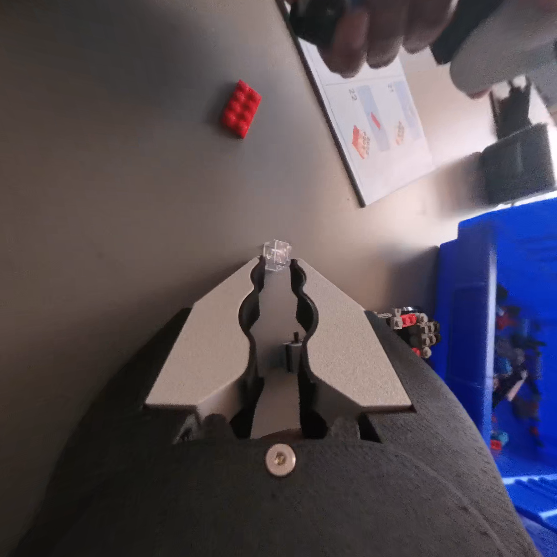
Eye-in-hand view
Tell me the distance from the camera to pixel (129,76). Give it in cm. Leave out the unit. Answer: 13.1
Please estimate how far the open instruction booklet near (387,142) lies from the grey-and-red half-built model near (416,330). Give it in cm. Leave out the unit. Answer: 16.8
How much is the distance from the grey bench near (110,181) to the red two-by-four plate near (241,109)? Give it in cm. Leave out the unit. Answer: 8.8
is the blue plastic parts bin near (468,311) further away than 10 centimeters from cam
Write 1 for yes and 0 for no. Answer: 1
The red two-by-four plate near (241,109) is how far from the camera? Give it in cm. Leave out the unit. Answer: 15.7
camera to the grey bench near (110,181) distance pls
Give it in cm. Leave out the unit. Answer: 12.2
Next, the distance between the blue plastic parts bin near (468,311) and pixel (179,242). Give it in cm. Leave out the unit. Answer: 21.6
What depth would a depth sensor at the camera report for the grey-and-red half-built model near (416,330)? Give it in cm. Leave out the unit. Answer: 17.6
